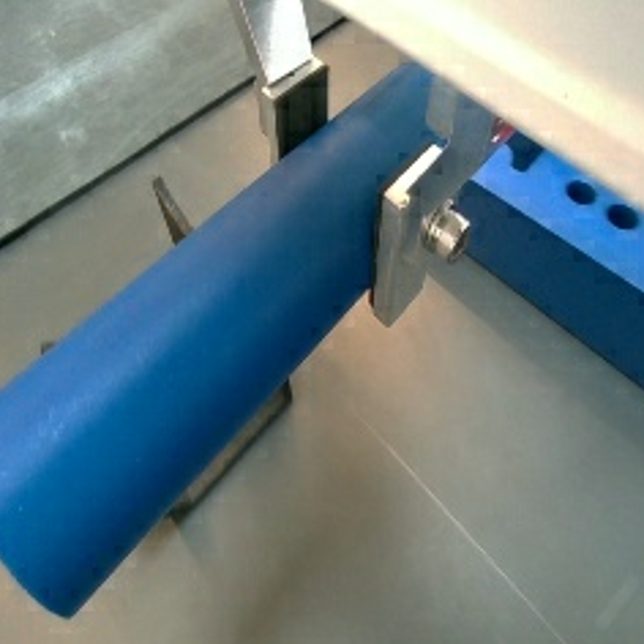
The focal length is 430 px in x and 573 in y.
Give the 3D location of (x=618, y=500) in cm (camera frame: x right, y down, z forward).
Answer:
(16.2, 7.3, 22.8)

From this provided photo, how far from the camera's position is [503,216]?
0.282 metres

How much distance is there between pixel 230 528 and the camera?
0.240m

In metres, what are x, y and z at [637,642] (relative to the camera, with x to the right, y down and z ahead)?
(0.149, 0.114, 0.197)

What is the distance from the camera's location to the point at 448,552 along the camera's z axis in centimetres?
22.4

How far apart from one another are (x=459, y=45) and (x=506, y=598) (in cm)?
21.2

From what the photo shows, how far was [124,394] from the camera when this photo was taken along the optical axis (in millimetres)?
89

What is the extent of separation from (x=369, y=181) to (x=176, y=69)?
0.391 metres

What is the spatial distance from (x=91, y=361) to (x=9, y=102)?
0.396 metres

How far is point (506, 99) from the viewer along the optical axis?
6.2 cm

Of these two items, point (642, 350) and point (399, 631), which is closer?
point (399, 631)

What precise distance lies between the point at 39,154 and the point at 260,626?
1.190 ft

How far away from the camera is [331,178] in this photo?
4.56 inches

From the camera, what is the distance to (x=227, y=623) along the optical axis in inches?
8.54

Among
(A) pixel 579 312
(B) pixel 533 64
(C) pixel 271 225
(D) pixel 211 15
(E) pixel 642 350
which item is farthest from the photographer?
(D) pixel 211 15

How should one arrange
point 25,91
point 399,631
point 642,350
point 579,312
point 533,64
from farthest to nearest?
point 25,91 → point 579,312 → point 642,350 → point 399,631 → point 533,64

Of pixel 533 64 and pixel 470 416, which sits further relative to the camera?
pixel 470 416

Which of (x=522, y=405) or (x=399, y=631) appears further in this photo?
(x=522, y=405)

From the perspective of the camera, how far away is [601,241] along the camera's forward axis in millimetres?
251

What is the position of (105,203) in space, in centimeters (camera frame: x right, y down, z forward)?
(-20.0, -8.2, 39.3)

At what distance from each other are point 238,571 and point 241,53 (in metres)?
0.400

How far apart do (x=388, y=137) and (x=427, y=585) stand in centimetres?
17.3

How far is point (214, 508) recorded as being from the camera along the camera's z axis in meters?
0.247
